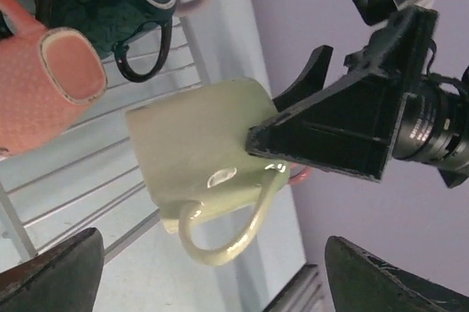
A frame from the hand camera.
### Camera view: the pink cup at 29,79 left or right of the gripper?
left

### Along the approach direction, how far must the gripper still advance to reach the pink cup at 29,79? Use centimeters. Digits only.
10.1

